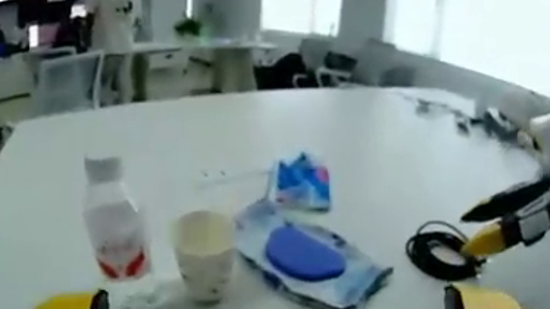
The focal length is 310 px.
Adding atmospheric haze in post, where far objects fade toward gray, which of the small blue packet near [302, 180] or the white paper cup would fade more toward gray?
The small blue packet
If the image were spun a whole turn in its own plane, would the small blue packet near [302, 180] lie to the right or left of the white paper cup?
Right
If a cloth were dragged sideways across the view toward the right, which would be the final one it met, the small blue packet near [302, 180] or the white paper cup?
The small blue packet
